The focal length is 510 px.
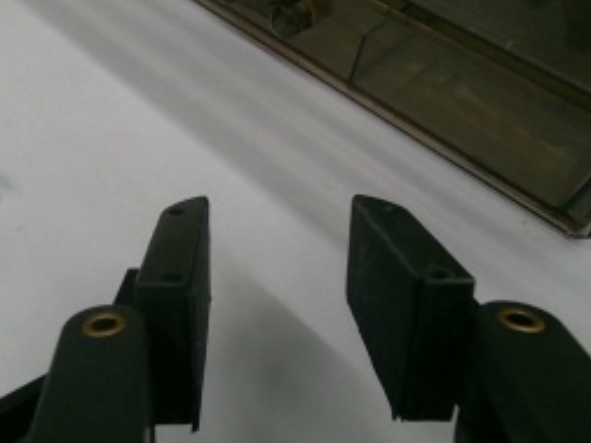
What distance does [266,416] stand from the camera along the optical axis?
0.356 ft

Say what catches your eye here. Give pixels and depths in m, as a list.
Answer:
- box [493,50]: 0.133 m

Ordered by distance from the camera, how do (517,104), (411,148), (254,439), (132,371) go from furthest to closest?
(411,148), (517,104), (254,439), (132,371)

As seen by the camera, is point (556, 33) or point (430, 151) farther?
point (430, 151)

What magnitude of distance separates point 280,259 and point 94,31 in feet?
0.35

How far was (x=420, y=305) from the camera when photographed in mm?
71

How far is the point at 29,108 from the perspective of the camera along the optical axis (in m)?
0.14

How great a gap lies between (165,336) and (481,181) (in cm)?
11.8

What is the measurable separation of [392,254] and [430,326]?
0.46 inches

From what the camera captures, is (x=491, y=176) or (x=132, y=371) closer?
(x=132, y=371)

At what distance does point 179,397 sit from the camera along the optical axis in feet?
0.23

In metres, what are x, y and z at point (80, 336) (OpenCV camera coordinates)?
(-0.026, 0.014, 0.060)

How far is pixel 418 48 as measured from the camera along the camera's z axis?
14.4 centimetres

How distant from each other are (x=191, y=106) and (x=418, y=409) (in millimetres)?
113

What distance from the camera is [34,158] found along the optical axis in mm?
135

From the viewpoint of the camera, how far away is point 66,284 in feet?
0.38

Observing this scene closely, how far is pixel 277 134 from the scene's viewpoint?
155 millimetres

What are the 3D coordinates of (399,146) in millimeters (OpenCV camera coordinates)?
(31, -23, 160)
